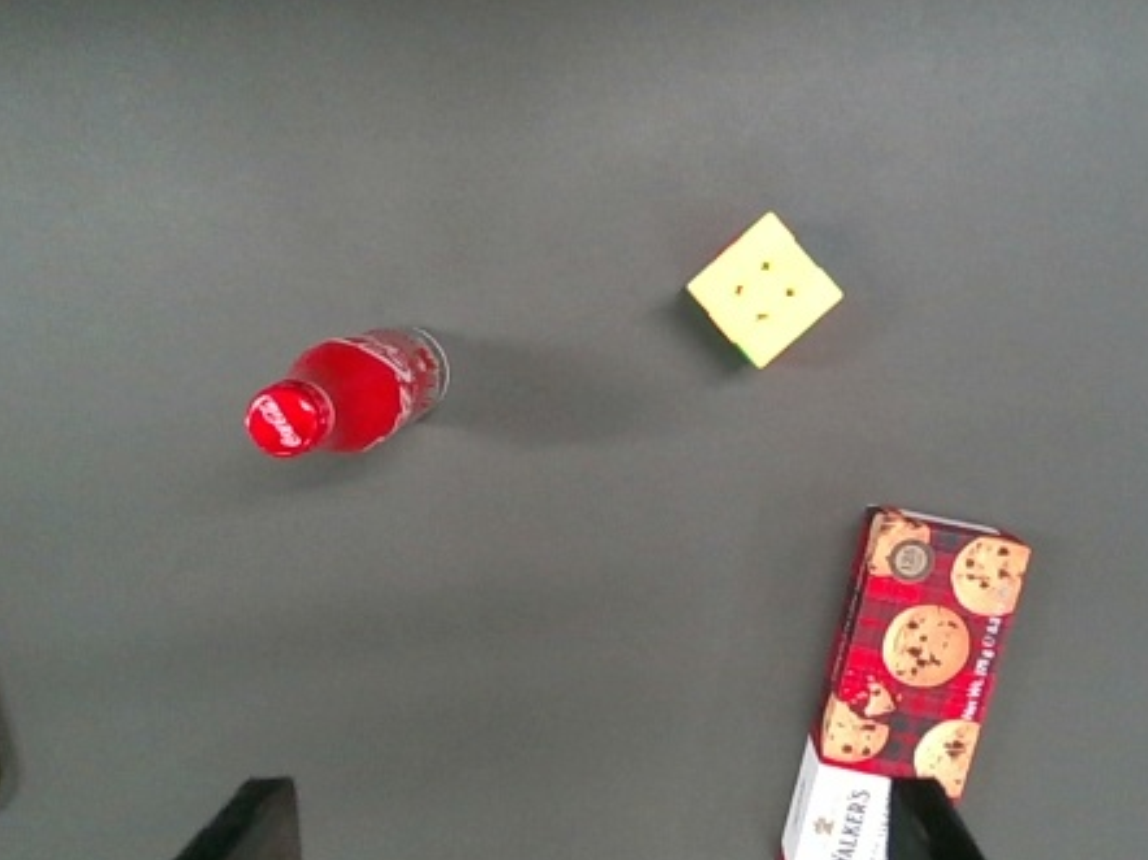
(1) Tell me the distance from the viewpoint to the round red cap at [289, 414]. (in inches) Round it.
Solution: I'd estimate 15 inches.
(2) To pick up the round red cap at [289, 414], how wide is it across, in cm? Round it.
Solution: Best guess: 3 centimeters.
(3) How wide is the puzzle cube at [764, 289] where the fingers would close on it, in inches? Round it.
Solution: roughly 2 inches
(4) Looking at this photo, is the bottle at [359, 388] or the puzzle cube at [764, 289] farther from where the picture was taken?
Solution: Looks like the puzzle cube.
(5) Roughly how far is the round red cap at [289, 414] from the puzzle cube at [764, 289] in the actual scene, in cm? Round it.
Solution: I'd say 24 centimeters.
